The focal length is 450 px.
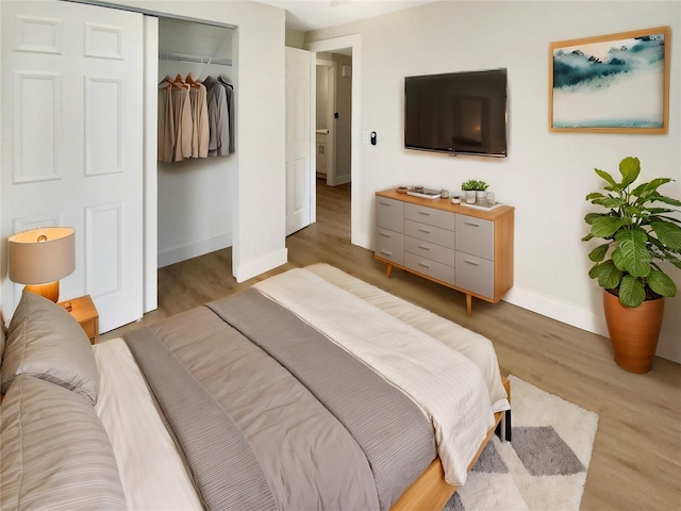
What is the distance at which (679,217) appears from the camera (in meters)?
2.60

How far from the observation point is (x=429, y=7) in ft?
12.4

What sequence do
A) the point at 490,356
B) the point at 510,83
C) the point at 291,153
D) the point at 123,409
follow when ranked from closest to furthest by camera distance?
the point at 123,409 → the point at 490,356 → the point at 510,83 → the point at 291,153

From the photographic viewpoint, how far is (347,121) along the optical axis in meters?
8.34

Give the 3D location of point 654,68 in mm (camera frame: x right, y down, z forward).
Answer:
(1808, -1074, 2570)

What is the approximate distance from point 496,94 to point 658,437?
2407 millimetres

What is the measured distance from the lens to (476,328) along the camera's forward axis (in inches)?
125

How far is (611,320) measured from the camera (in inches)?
103

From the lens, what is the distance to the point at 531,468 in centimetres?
188

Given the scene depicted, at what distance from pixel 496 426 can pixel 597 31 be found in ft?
8.20

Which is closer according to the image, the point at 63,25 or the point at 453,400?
the point at 453,400

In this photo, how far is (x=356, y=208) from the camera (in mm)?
4934

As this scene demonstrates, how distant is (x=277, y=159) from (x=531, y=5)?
2354mm

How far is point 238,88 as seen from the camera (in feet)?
12.3

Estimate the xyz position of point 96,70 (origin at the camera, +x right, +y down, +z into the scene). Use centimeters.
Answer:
(-149, -113, 272)

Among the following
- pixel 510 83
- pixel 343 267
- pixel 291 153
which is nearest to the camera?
pixel 510 83

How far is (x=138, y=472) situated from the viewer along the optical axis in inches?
45.8

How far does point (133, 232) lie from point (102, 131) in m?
0.68

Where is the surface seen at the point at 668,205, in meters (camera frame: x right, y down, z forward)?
(1.96, -0.30, 2.67)

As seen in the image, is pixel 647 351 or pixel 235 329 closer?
pixel 235 329

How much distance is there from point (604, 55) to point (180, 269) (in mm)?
3761

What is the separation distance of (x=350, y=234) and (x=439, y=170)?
1.76 meters

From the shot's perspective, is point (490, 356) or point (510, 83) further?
point (510, 83)
